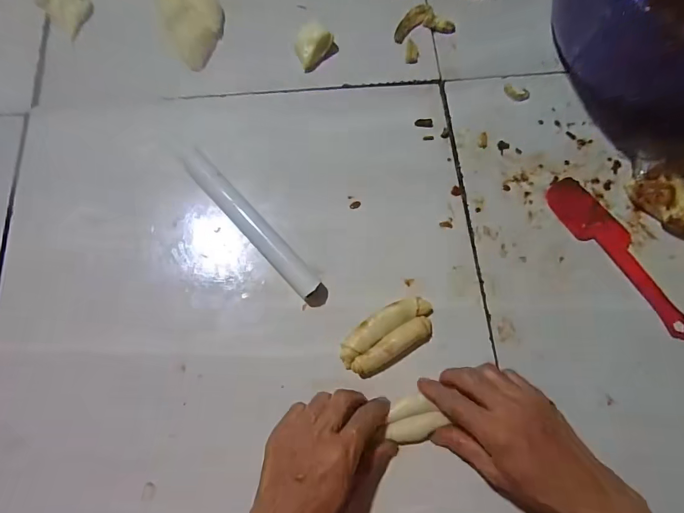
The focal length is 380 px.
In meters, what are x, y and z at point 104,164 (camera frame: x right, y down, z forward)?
(-0.293, -0.114, 0.469)

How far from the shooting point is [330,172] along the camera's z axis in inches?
20.15

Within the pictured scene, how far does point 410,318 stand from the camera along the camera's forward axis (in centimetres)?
37.9

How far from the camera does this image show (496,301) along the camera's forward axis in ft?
1.314

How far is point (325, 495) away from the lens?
28.3 centimetres

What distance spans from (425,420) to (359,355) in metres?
0.083

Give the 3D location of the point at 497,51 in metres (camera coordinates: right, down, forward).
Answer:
(0.252, -0.333, 0.618)

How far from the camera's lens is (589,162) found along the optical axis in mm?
450

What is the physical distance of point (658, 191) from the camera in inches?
16.48

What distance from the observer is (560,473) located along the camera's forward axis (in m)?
0.280

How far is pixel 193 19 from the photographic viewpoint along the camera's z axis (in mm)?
481

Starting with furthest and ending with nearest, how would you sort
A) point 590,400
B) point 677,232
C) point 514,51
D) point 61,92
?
point 514,51 → point 61,92 → point 677,232 → point 590,400

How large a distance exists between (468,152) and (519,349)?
0.746 ft

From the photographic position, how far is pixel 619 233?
16.57 inches

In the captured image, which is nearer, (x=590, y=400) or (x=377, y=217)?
(x=590, y=400)

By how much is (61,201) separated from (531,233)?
0.537m

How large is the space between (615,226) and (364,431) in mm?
353

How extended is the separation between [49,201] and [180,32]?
0.258 meters

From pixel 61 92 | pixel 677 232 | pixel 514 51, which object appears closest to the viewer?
pixel 677 232

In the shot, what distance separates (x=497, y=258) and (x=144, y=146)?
0.453 m

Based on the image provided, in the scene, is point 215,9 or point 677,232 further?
point 215,9

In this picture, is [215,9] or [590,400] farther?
[215,9]

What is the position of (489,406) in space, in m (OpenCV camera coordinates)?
(0.120, 0.123, 0.312)
